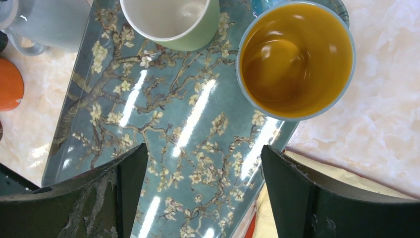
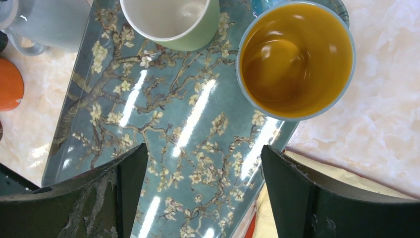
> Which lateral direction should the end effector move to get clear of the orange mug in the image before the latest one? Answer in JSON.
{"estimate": "right"}
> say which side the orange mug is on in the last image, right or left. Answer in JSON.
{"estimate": "left"}
